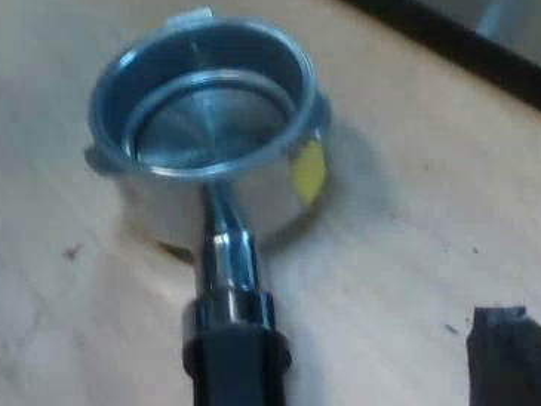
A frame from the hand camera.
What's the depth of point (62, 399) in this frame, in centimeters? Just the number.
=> 22.7
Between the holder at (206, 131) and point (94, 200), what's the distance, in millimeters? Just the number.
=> 41
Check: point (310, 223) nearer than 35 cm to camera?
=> yep
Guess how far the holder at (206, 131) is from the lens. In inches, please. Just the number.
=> 9.8
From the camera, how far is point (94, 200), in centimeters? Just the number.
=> 26.2
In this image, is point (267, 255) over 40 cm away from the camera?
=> nope
